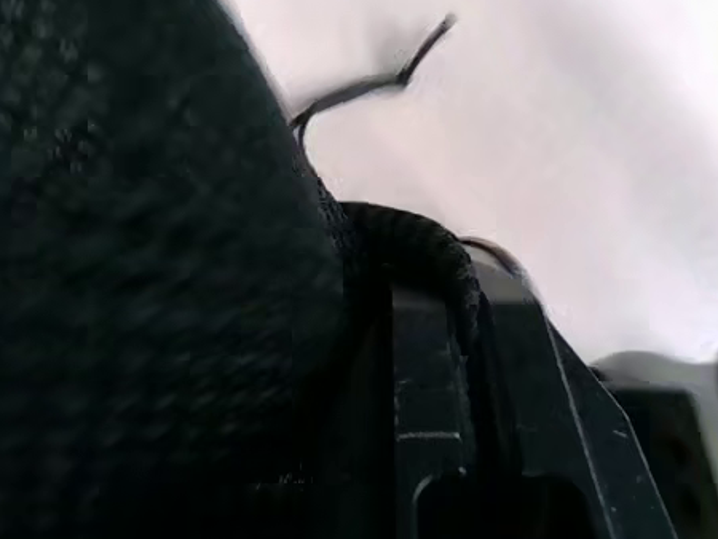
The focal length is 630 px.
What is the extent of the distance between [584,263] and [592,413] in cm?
16.6

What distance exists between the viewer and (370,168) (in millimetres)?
191

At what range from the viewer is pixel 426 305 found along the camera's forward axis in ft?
0.241

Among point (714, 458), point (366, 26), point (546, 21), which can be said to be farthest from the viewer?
point (546, 21)

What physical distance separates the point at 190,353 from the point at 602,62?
10.10 inches

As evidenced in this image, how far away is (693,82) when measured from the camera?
0.300 metres

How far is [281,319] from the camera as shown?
0.072 metres

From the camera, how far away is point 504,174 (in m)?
0.216

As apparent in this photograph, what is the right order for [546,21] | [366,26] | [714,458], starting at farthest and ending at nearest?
[546,21] → [366,26] → [714,458]

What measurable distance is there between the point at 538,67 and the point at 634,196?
2.53 inches

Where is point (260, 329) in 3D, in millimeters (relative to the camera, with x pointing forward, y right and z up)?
(70, -11, -7)

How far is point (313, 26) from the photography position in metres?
0.198

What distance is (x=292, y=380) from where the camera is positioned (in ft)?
0.237

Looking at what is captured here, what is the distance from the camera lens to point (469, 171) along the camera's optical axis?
20.9cm

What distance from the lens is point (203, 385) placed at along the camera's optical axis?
2.67 inches

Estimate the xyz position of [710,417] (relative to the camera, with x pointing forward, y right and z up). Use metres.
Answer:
(0.123, 0.071, -0.030)

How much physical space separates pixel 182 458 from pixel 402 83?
0.165 m

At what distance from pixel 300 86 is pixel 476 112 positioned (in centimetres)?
6.7

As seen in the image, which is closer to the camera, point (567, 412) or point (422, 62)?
point (567, 412)

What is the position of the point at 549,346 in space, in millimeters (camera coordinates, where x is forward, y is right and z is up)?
(67, 21, -8)

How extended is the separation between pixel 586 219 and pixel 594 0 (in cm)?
12.3

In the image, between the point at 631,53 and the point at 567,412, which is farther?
the point at 631,53

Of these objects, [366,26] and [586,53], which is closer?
[366,26]
